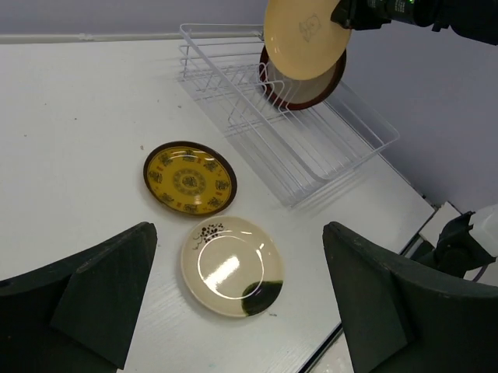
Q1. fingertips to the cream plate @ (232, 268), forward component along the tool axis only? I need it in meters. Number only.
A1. 0.107

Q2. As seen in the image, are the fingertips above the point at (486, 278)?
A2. yes

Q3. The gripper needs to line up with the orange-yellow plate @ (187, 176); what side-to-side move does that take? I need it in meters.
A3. left 0.097

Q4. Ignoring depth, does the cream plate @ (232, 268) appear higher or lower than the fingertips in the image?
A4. lower

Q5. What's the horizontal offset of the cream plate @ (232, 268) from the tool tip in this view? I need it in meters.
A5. left 0.021

